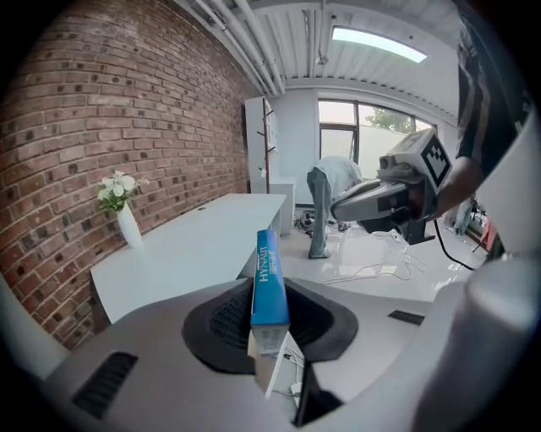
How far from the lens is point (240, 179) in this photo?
1.583m

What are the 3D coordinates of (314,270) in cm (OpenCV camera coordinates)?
(46.3, 55.6, 121.7)

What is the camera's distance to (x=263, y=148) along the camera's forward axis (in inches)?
60.77

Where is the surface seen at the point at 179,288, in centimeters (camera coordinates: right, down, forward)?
(-23.1, 18.4, 26.2)

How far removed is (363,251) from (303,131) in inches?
100.84

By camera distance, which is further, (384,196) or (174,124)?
(174,124)

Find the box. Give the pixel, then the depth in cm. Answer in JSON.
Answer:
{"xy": [269, 278], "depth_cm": 9.4}

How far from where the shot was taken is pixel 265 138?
47.45 inches

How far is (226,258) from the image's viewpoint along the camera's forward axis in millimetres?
375

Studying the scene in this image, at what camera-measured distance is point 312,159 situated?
2588 mm

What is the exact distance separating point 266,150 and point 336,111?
8.672ft

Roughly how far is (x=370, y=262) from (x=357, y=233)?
707 millimetres

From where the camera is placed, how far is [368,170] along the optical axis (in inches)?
103.24

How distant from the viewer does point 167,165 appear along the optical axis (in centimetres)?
61.6

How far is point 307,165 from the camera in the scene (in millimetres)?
2652

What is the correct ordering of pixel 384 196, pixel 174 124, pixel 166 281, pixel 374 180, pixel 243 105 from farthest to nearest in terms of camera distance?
pixel 243 105 > pixel 174 124 > pixel 166 281 > pixel 374 180 > pixel 384 196

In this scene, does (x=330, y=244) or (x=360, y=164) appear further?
(x=360, y=164)

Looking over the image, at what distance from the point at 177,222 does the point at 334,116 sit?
360.8 cm
